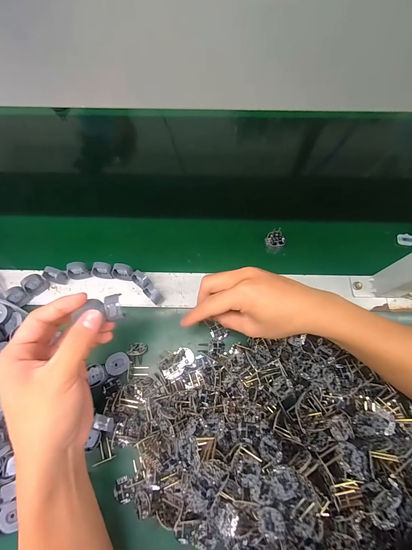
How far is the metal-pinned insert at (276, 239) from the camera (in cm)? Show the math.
Edges: (264, 239), (285, 239)
Physical span ~ 3.1 cm
Span in pixels = 285 - 264 = 21 px
Focal length ~ 270 px
Distance from the camera = focal length * physical span / span in pixels = 270 * 3.1 / 21 = 39.9 cm
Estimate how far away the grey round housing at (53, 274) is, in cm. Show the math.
Edges: (42, 272), (68, 280)
Physical span ~ 3.7 cm
Span in pixels = sqrt((68 - 42)**2 + (280 - 272)**2) = 27 px
Distance from the camera = focal length * physical span / span in pixels = 270 * 3.7 / 27 = 37.0 cm
